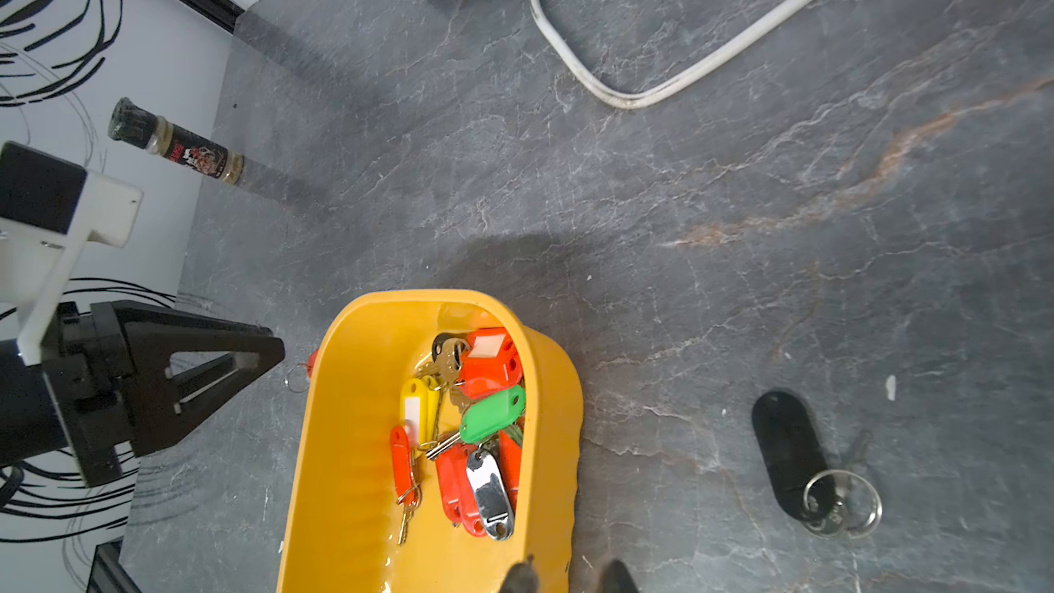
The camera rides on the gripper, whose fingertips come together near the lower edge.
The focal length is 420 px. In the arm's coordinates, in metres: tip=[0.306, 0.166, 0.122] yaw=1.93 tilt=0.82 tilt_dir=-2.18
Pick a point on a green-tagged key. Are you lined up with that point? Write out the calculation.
Green-tagged key: at (493, 413)
Spot straight below the gripper: (701, 492)
Gap right in the image ≈ -0.107 m
Gap up in the image ≈ 0.034 m
Image right, in the arm's axes = (cos(yaw), sin(yaw)) = (cos(1.93), sin(1.93)) = (-0.352, 0.936)
Image up, in the arm's axes = (-sin(yaw), cos(yaw)) = (-0.936, -0.352)
Move = gap right × image right + gap up × image up = -0.107 × (-0.352, 0.936) + 0.034 × (-0.936, -0.352) = (0.006, -0.112) m
Target = tip + move = (0.306, 0.166) + (0.006, -0.112) = (0.312, 0.054) m
Length of the move = √(0.006² + (-0.112)²) = 0.112 m
Lined up (within 0.02 m)? 0.112 ≥ 0.02, so no
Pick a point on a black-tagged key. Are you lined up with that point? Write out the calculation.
Black-tagged key: at (794, 460)
Spot straight below the gripper: (701, 492)
Gap right in the image ≈ 0.039 m
Gap up in the image ≈ 0.016 m
Image right, in the arm's axes = (cos(yaw), sin(yaw)) = (cos(1.93), sin(1.93)) = (-0.352, 0.936)
Image up, in the arm's axes = (-sin(yaw), cos(yaw)) = (-0.936, -0.352)
Move = gap right × image right + gap up × image up = 0.039 × (-0.352, 0.936) + 0.016 × (-0.936, -0.352) = (-0.029, 0.031) m
Target = tip + move = (0.306, 0.166) + (-0.029, 0.031) = (0.277, 0.197) m
Length of the move = √((-0.029)² + 0.031²) = 0.042 m
Lined up (within 0.02 m)? 0.042 ≥ 0.02, so no
